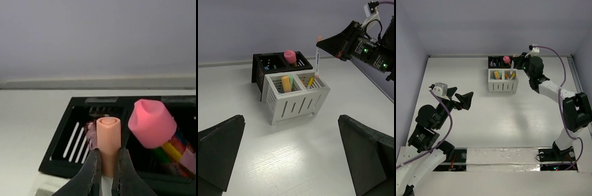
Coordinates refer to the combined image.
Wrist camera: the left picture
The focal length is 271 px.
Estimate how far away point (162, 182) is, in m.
0.236
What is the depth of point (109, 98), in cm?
32.5
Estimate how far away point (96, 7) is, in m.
0.428
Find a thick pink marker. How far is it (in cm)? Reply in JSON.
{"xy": [151, 123], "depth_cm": 25.4}
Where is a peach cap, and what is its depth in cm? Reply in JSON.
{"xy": [108, 134], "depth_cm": 13.5}
